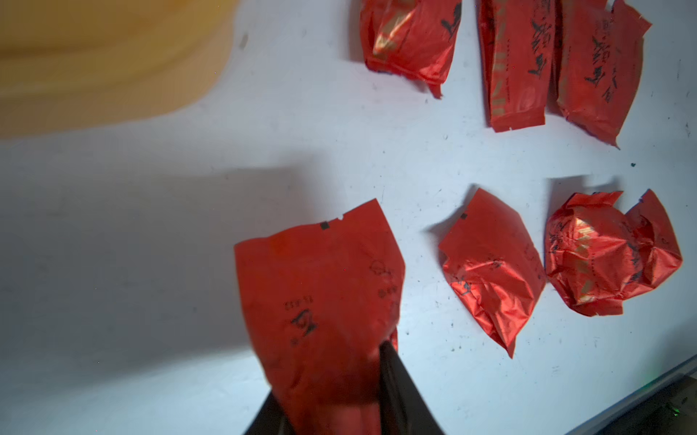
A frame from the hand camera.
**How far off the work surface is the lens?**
About 12.7 cm.

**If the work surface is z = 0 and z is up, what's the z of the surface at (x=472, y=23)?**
About 0.0 cm.

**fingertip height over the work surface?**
About 4.1 cm.

